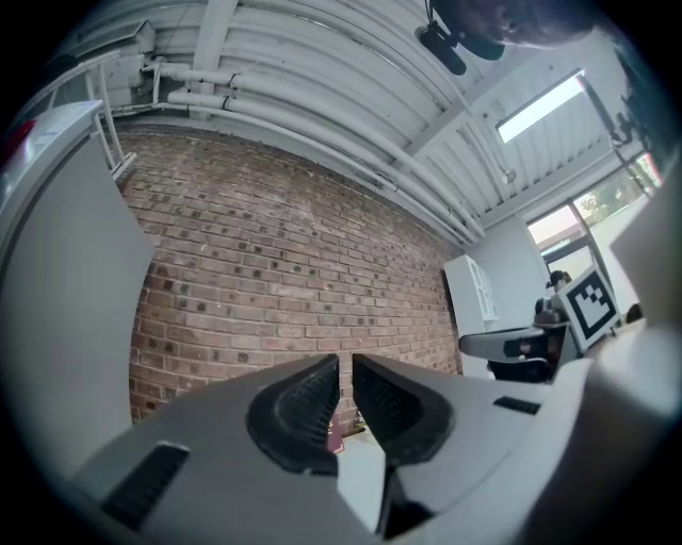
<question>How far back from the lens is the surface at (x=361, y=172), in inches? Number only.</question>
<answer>54.7</answer>
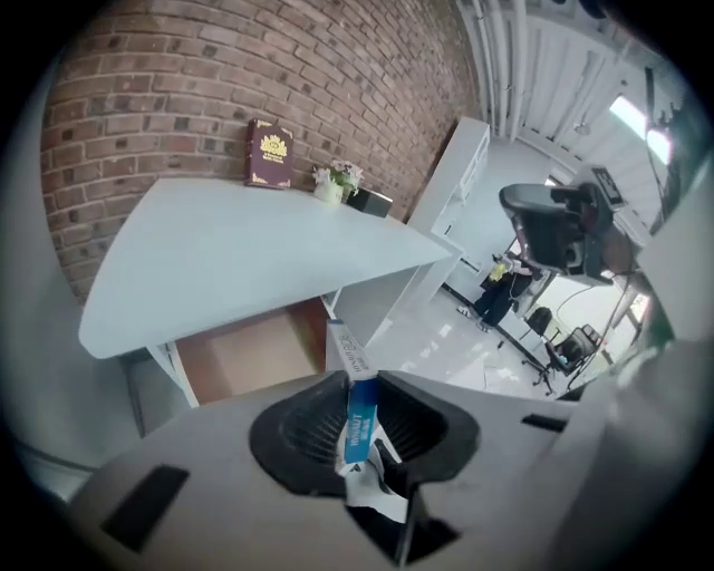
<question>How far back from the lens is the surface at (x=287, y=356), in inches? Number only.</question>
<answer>13.2</answer>
